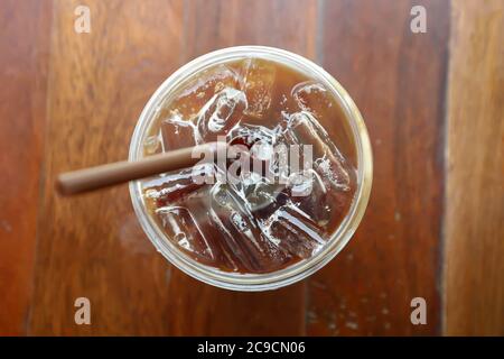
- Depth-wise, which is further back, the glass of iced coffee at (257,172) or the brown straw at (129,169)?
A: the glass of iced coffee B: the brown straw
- A
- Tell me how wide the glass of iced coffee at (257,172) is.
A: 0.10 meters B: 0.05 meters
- A
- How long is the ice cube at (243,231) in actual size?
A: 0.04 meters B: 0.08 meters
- A
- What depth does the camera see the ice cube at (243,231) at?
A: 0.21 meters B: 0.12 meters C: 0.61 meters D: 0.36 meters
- D
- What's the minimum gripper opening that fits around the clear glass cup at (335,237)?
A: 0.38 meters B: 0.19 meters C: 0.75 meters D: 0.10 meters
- D
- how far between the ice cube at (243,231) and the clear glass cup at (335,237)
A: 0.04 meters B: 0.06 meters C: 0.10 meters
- A
